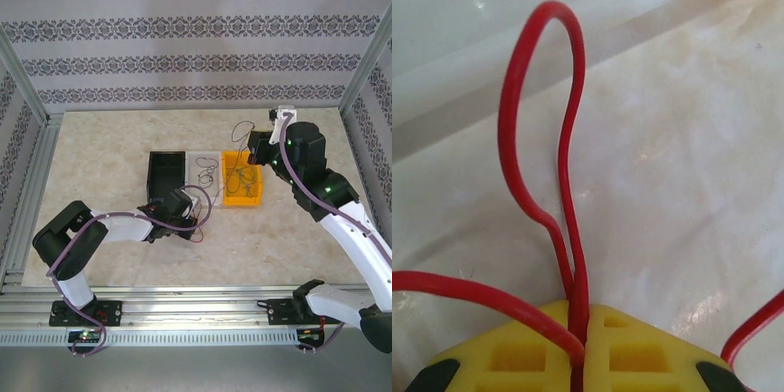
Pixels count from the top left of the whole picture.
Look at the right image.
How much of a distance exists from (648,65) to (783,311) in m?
0.09

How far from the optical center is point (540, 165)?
0.320 feet

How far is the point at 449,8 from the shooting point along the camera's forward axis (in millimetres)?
56

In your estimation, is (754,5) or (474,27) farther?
(754,5)

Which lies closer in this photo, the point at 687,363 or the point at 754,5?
the point at 687,363

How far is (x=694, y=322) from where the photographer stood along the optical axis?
0.346 ft

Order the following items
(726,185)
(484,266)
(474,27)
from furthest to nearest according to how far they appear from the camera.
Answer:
(726,185) → (484,266) → (474,27)

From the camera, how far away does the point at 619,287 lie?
0.10 m

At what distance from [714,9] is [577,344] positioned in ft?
0.37

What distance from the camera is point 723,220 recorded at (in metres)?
0.11

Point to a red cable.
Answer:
(510, 119)

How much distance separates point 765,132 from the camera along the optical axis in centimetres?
12.0

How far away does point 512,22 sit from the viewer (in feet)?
0.21

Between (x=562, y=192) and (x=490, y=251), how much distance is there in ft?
0.08

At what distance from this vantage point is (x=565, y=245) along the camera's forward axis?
0.10 metres

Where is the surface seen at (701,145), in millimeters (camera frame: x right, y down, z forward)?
(36, -16, 112)

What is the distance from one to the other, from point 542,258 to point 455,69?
0.05 metres

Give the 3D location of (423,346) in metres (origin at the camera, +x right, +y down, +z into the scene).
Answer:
(-0.040, 0.037, 0.085)
